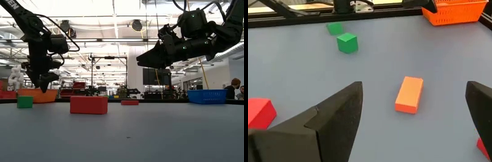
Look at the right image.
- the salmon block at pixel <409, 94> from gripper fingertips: 17.4 centimetres
